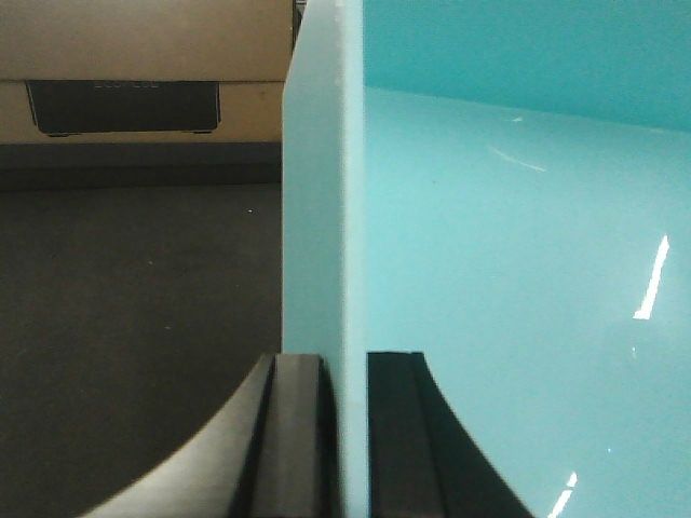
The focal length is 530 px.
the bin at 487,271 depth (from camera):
9 in
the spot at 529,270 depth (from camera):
9 in
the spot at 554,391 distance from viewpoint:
8 in
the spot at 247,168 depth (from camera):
33 in
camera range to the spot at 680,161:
10 in
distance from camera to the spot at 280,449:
3 in
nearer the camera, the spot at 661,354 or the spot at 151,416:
the spot at 661,354
